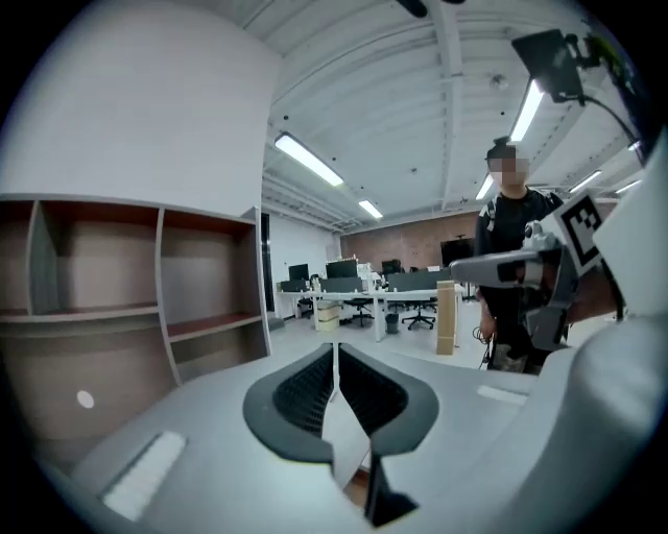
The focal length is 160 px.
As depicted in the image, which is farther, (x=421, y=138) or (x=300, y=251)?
(x=300, y=251)

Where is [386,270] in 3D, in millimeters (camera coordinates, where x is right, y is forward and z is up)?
(1486, 4346, -141)

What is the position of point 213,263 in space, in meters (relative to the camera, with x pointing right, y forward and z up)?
(-0.379, 0.421, 0.007)

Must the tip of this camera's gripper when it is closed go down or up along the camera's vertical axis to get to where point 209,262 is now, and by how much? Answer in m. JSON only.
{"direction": "up", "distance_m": 0.064}

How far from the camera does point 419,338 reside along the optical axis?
2.167 metres

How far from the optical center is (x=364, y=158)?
7.544 ft

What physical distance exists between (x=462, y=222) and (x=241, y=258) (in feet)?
18.658

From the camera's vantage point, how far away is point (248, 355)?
463 mm

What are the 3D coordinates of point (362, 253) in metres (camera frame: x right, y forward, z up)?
(0.992, 5.470, 0.417)

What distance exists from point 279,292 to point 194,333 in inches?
141.53

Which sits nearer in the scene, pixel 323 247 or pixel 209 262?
pixel 209 262

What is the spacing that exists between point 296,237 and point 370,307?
9.406 feet

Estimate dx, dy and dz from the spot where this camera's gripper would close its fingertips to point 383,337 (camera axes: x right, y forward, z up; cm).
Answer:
(81.1, 232.1, -115.0)

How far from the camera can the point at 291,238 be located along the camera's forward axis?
14.266 ft

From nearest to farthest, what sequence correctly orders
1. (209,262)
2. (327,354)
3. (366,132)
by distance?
(327,354), (209,262), (366,132)

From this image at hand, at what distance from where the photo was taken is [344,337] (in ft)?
8.636

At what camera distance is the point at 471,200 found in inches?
141.89

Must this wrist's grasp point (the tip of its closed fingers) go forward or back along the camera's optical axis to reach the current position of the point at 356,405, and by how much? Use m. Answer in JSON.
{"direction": "back", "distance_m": 0.028}

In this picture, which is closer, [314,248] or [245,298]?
[245,298]

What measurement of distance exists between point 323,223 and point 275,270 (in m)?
2.225

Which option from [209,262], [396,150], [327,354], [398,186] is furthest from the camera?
[398,186]

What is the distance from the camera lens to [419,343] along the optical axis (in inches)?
78.86

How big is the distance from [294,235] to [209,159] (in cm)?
414.3

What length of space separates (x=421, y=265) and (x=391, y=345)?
11.089 feet

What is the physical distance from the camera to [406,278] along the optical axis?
6.768ft

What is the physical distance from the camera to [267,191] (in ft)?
10.093

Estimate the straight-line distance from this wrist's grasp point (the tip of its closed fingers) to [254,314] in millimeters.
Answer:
415
